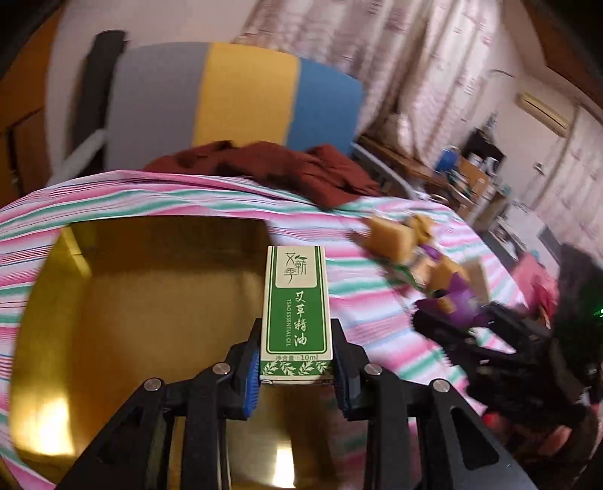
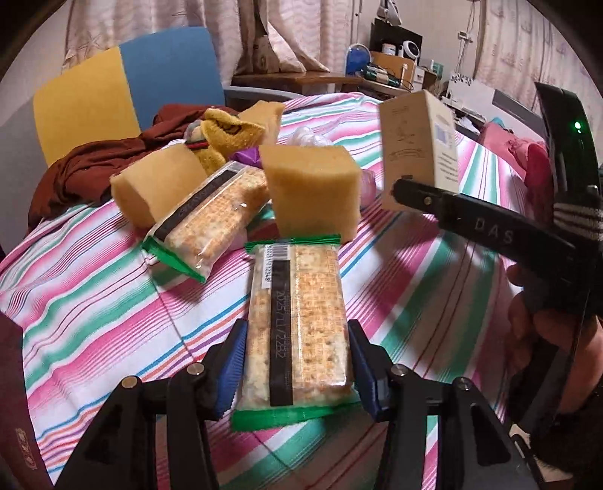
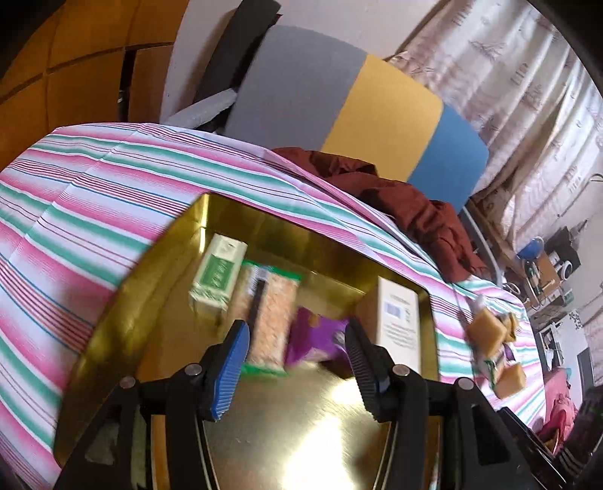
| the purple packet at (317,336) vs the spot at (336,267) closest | the purple packet at (317,336) |
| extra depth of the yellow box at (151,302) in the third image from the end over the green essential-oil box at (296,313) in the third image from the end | 10.6 centimetres |
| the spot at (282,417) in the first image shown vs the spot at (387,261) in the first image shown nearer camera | the spot at (282,417) in the first image shown |
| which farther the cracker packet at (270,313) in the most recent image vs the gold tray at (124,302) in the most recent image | the cracker packet |
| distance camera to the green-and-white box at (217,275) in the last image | 18.1 centimetres |
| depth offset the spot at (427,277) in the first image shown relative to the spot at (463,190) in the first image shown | -115.6 centimetres |
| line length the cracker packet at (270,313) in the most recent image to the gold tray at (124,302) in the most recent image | 11.8 centimetres |
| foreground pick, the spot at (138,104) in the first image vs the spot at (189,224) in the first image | the spot at (189,224) in the first image |
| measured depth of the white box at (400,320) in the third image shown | 19.2 centimetres |
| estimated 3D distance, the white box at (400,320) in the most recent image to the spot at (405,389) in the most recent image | 14.3 centimetres |
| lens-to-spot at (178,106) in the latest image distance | 91.1 centimetres |
